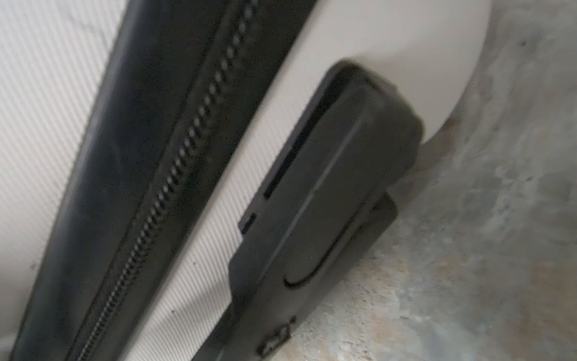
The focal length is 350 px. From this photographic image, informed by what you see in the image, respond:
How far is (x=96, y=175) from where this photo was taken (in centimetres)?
5.7

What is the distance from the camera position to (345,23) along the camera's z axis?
0.075m

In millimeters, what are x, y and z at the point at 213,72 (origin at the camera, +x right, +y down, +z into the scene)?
(-13, -17, 60)

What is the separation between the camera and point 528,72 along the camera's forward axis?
0.430ft

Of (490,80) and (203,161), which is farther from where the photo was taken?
(490,80)

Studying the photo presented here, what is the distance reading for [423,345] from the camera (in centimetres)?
13.1

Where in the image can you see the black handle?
(332, 189)

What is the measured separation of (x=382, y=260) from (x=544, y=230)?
0.046m

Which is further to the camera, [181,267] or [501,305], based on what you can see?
[501,305]

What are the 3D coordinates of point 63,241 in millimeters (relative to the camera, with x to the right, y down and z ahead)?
(-44, 11, 59)

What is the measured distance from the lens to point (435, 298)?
13.2 cm

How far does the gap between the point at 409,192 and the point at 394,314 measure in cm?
4.3

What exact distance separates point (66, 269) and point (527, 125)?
0.134m

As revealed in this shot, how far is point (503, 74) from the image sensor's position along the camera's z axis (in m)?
0.135

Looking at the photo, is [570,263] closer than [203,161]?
No

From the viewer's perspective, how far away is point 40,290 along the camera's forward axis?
2.45 inches

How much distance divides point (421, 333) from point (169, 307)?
0.090 metres

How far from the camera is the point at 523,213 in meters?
0.124
